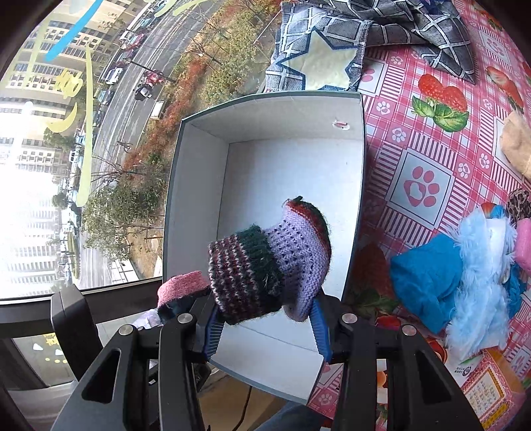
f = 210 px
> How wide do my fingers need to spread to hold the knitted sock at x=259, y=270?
Somewhere near 6 centimeters.
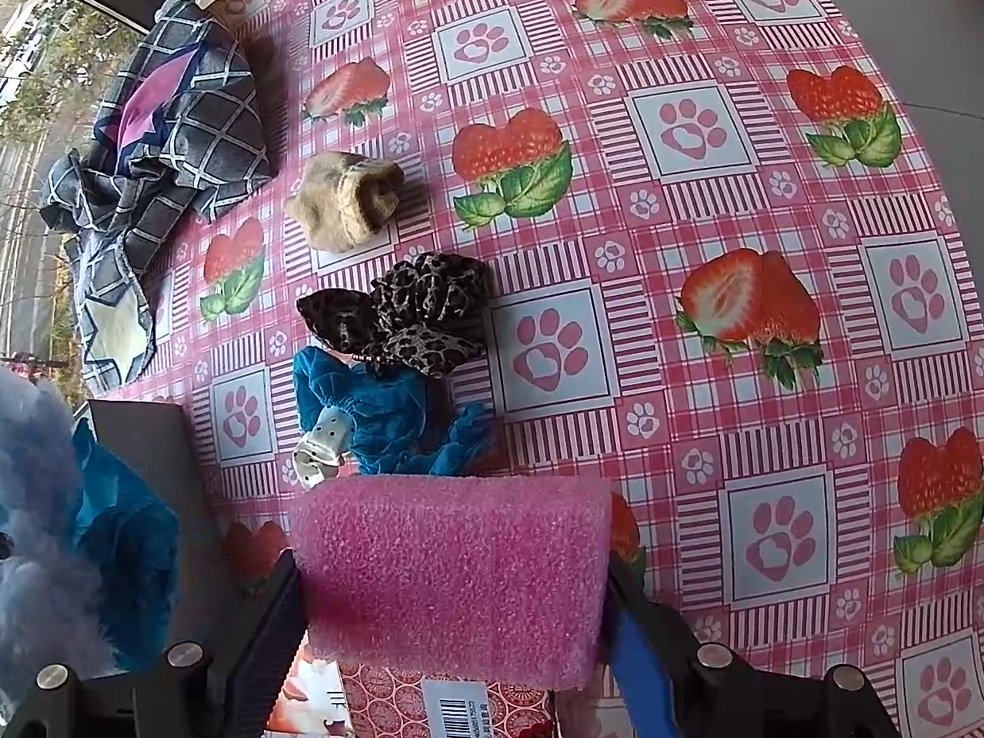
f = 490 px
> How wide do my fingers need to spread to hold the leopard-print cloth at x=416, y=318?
Somewhere near 10 centimeters.
